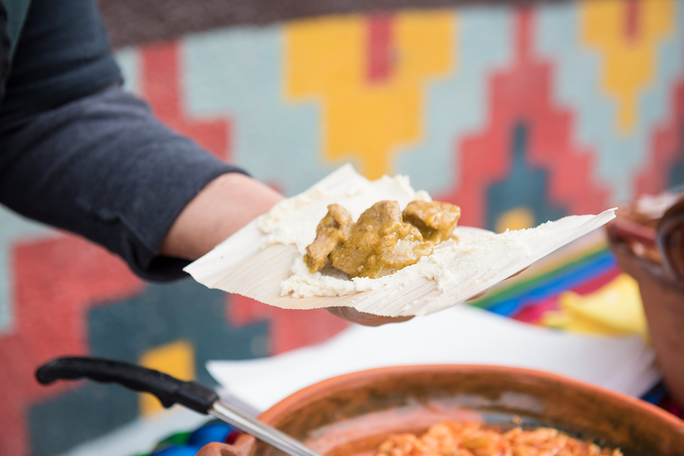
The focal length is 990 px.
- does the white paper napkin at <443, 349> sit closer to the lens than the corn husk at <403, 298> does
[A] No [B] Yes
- [A] No
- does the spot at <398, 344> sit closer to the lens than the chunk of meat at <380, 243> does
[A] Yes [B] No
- [B] No
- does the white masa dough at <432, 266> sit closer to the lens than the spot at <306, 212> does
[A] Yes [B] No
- [A] Yes
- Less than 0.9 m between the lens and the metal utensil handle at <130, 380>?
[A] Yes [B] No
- [A] Yes
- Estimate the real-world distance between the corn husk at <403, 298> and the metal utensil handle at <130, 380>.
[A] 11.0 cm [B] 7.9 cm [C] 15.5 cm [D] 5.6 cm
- [C] 15.5 cm
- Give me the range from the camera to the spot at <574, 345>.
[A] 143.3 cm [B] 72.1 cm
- [B] 72.1 cm
